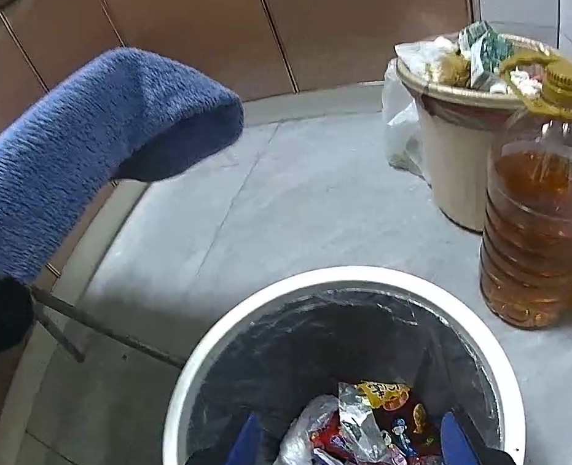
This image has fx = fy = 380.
Need depth of the blue fabric-covered chair at <50, 161> from the camera. Give it in inches. -> 8.4
Pixel <415, 2> closer than the full beige bin at <454, 161>? True or false? -> false
Estimate the distance between the camera and pixel <571, 367>. Give it in inches. -> 14.7
Give the depth of pixel <349, 252> relative to the camera. Give it in inches. -> 25.5
If I'm looking through this camera, how far away is pixel <467, 148> (inches)? -> 17.9
